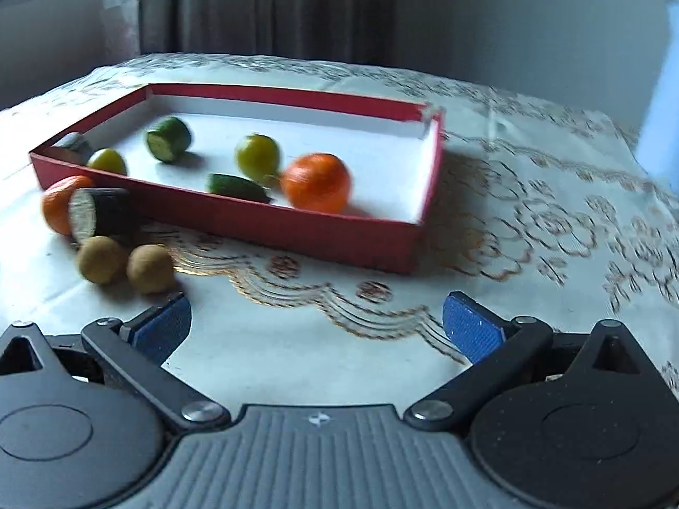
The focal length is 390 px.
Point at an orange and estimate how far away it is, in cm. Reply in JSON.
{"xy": [317, 181], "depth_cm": 23.8}
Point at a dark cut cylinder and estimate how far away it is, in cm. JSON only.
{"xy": [99, 211], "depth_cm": 20.1}
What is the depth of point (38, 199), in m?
0.268
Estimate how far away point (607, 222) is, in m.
0.256
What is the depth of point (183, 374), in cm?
15.4
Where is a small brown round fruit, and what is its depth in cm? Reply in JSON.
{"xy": [102, 259], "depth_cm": 18.8}
